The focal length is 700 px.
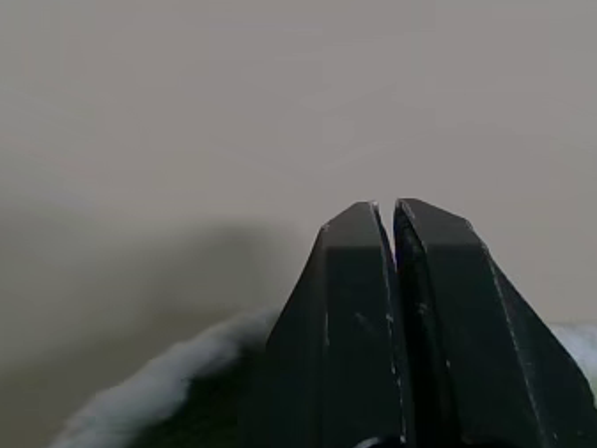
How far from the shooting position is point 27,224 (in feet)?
0.34

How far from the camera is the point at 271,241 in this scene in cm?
12.0

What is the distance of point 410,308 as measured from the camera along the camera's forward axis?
0.243 ft

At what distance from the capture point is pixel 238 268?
11.3cm

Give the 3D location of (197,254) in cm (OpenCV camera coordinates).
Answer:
(-1.6, 0.5, 11.2)

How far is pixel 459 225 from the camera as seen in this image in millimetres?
84

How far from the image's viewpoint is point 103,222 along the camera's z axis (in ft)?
0.36

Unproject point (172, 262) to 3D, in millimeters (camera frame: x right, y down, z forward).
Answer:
(-19, 6, 109)

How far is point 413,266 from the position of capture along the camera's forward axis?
7.8cm

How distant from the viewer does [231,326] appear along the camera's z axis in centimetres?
10.0

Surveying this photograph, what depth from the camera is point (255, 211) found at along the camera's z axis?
124 mm

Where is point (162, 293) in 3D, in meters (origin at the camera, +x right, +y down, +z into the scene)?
(-0.020, 0.010, 0.103)
